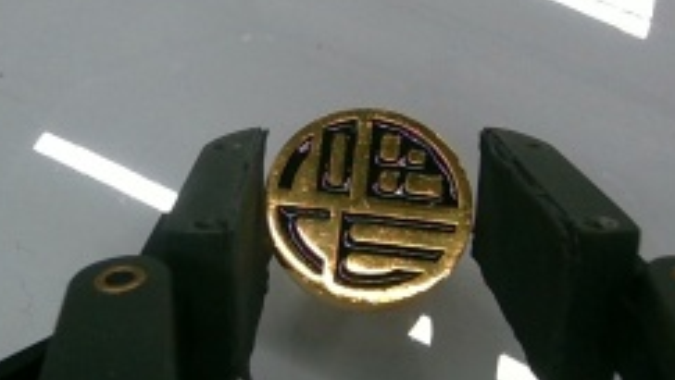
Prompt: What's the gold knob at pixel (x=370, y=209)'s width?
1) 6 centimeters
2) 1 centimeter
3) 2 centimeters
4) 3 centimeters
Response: 4

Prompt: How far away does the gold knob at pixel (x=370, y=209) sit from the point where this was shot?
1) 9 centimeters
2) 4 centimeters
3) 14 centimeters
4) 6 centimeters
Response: 1

